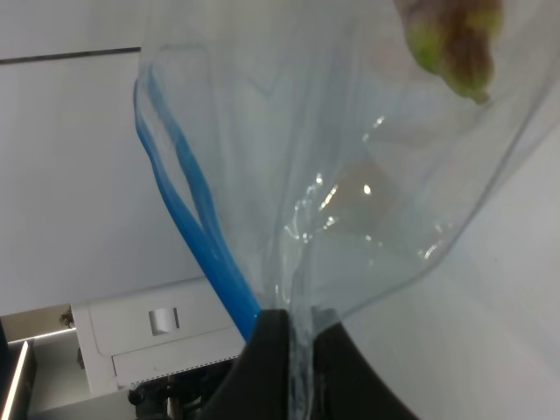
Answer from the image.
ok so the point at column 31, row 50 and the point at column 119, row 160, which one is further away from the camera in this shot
The point at column 119, row 160.
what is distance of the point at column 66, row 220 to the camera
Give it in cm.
72.1 cm.
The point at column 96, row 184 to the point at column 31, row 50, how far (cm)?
18.5 cm.
